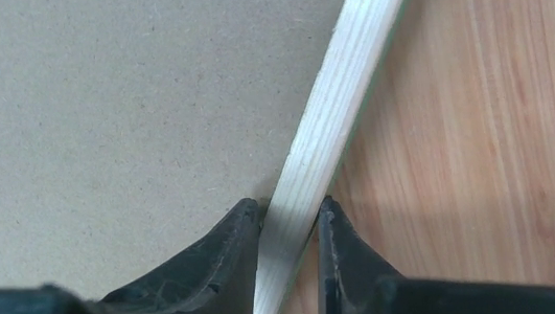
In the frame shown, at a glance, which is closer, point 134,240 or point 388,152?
point 388,152

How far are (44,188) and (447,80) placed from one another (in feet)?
0.499

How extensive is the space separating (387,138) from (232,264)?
0.072 m

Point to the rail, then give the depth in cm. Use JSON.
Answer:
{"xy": [352, 79], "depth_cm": 12.5}

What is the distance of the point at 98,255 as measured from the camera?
0.175 metres

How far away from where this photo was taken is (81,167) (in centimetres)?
16.9

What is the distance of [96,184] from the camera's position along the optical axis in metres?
0.168

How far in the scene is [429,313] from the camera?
3.3cm

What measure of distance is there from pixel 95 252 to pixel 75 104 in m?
0.057

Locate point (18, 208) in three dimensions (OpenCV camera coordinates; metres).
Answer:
(-0.103, 0.021, 0.182)

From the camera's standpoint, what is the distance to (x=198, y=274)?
0.087 m

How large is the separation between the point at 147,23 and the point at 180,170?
5.0cm

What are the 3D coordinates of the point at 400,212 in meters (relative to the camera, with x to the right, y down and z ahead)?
(0.041, 0.019, 0.148)

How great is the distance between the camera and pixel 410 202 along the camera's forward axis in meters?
0.146

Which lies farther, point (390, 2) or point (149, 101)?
point (149, 101)

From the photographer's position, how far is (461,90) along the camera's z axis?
13.5 cm

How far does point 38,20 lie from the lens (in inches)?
6.42

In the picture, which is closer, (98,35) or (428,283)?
(428,283)
